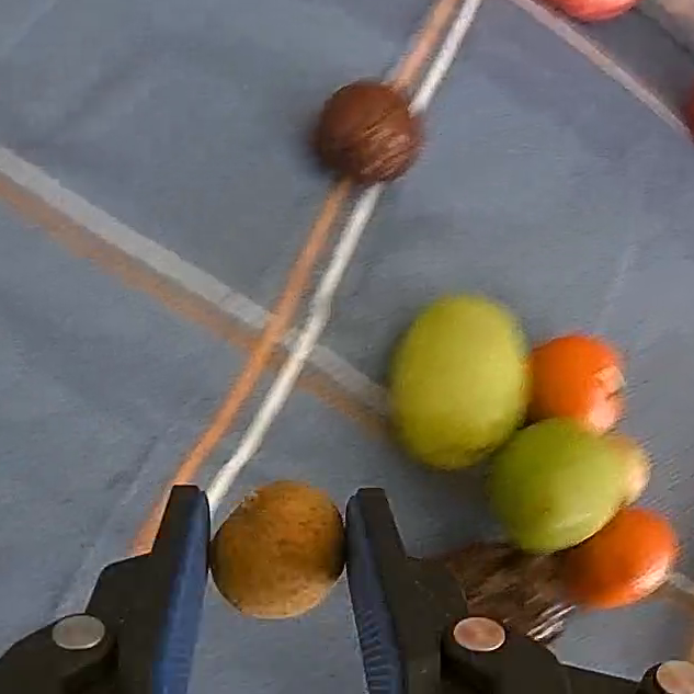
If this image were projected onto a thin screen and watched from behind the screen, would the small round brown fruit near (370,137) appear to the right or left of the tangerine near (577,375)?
Right
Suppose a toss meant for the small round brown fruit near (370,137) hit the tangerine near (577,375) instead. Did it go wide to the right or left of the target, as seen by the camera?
Right
